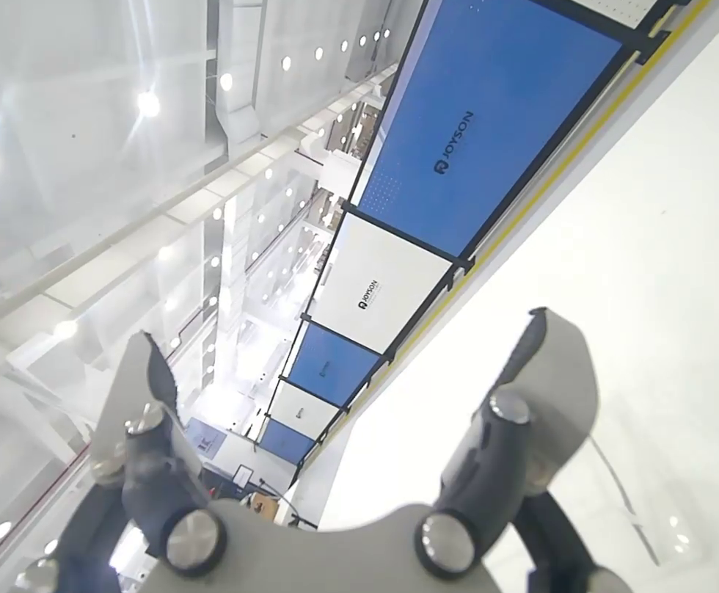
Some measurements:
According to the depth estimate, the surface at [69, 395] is 4.84 meters from the camera.
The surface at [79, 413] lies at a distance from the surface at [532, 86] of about 7.20 meters.
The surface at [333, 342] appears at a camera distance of 3.53 meters.
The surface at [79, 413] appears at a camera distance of 5.07 meters.
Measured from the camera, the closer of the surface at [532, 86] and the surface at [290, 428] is the surface at [532, 86].
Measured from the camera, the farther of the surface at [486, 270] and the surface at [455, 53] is the surface at [486, 270].
